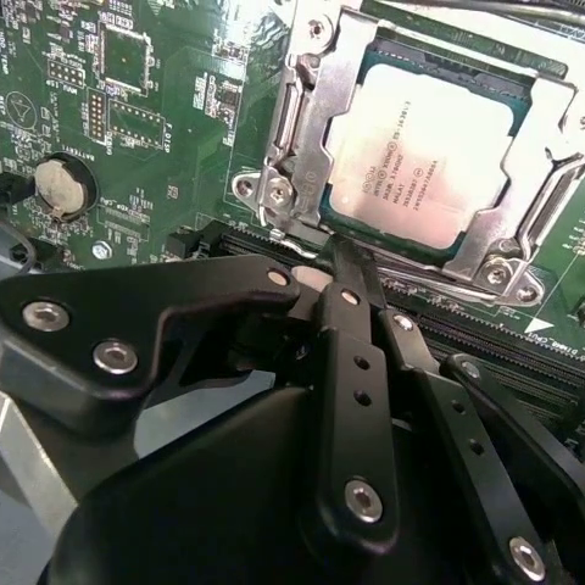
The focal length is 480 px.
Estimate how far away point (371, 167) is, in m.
0.135
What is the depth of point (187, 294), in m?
0.090
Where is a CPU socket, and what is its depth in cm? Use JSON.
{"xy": [424, 146], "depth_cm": 12.8}
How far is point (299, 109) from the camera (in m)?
0.134
